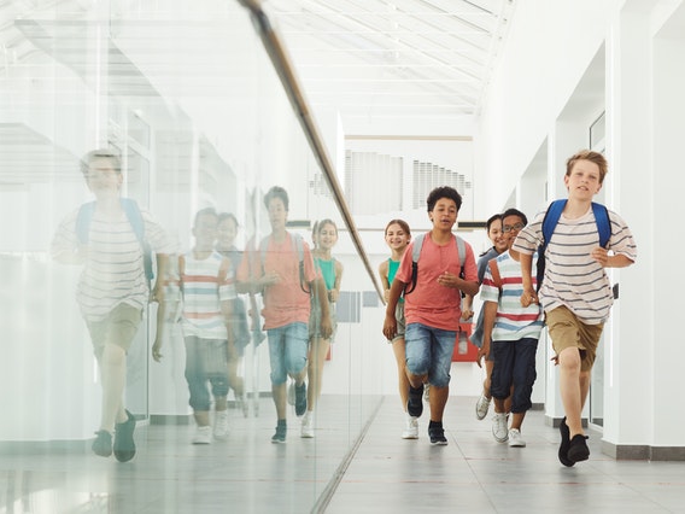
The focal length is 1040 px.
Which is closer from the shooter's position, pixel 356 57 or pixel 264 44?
pixel 264 44

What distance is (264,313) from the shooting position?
236 cm

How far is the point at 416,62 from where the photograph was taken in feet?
68.3

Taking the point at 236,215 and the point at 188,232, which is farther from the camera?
the point at 236,215

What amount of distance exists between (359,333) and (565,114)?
9.33 ft

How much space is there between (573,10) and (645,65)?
258cm

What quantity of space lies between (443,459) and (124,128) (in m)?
4.68

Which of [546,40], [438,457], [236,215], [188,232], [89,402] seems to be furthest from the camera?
[546,40]

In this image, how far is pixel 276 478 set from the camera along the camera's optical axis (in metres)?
2.50

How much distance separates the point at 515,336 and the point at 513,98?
8.55 metres

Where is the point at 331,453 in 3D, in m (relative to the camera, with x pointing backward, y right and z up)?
(-4.21, -0.05, -0.79)

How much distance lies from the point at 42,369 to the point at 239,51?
1107mm

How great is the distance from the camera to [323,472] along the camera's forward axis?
12.4ft

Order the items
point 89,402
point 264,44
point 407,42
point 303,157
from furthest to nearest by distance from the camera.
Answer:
point 407,42 → point 303,157 → point 264,44 → point 89,402

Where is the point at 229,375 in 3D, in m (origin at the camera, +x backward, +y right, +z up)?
(-1.87, -0.20, -0.21)

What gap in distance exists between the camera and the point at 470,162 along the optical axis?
22484mm

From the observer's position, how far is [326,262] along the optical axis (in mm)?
3928

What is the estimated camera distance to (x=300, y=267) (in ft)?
10.00

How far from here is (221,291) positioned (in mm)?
1775

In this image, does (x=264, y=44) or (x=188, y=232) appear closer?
(x=188, y=232)

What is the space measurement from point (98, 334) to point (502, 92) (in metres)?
16.2

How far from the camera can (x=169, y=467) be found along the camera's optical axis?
142 centimetres

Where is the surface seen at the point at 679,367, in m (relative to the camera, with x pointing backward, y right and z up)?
(-5.67, 1.84, -0.60)
